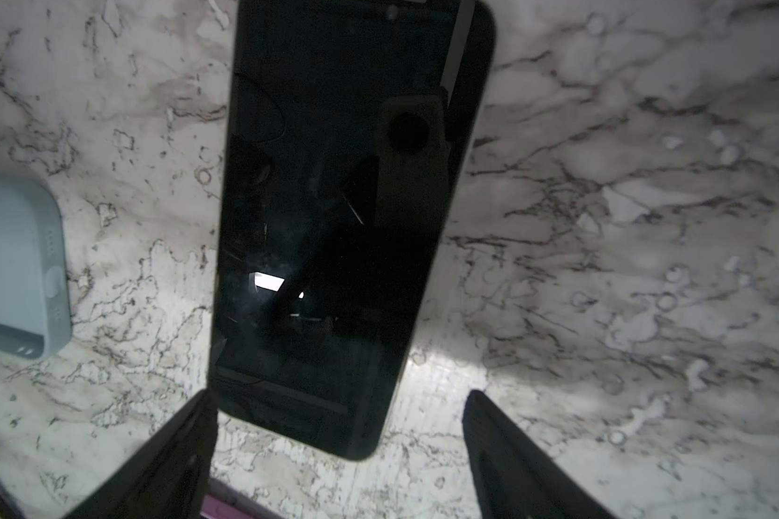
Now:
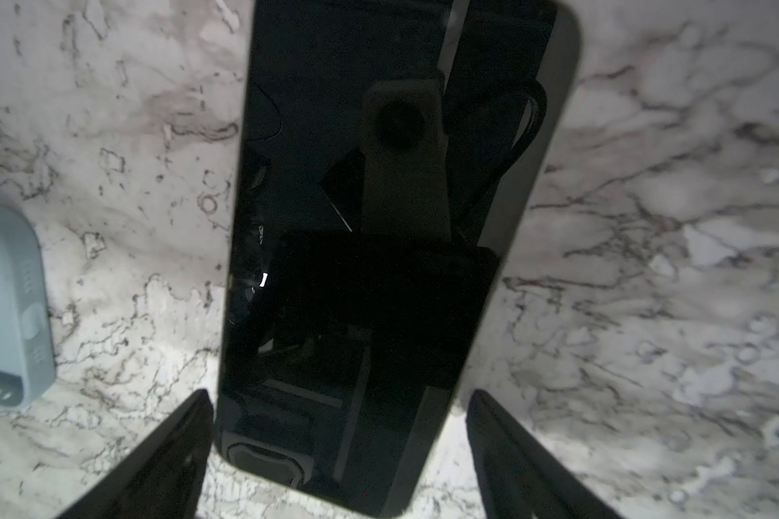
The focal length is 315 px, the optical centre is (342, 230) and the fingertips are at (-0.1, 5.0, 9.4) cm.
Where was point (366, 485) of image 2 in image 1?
[342, 430]
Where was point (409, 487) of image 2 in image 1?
[377, 429]
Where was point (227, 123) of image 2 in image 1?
[219, 105]
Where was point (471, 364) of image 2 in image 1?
[429, 316]
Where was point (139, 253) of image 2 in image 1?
[145, 221]
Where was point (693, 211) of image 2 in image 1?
[610, 174]
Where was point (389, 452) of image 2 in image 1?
[361, 401]
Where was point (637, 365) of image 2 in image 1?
[572, 315]
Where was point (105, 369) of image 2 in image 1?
[115, 327]
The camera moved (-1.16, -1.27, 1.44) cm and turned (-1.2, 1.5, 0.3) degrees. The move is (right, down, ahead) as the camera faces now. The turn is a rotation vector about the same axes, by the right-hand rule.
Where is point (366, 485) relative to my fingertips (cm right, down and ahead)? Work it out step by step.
Match in image 1: (342, 430)
Lens distortion: small
With the camera's turn undone = (342, 430) rotated by (1.2, -1.5, -0.3) degrees = (335, 421)
Disparity in y = 421 - 485 = -64 px
Pixels from centre = 421 - 230 = 191 px
Depth = (focal length × move down - pixels from centre × move ahead) / disparity = (315 × (-1.27) - 191 × 1.44) / (-64) = (-400.05 - 275.04) / (-64) = -675.09 / (-64) = 10.5 cm
Right of the camera ≈ 0.8 cm
Down from the camera ≈ 8.0 cm
Offset = (right, down, depth) - fingertips = (0.8, 8.0, 10.5) - (-0.1, 5.0, 9.4) = (0.9, 3.0, 1.1) cm
Between the fingers? no
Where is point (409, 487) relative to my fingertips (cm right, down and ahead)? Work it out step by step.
Match in image 1: (377, 429)
Lens distortion: small
With the camera's turn undone = (377, 429) rotated by (1.2, -1.5, -0.3) degrees = (369, 419)
Disparity in y = 419 - 487 = -68 px
Pixels from centre = 419 - 230 = 189 px
Depth = (focal length × move down - pixels from centre × move ahead) / disparity = (315 × (-1.27) - 189 × 1.44) / (-68) = (-400.05 - 272.16) / (-68) = -672.21 / (-68) = 9.9 cm
Right of the camera ≈ 2.1 cm
Down from the camera ≈ 7.6 cm
Offset = (right, down, depth) - fingertips = (2.1, 7.6, 9.9) - (-0.1, 5.0, 9.4) = (2.2, 2.6, 0.5) cm
Between the fingers? no
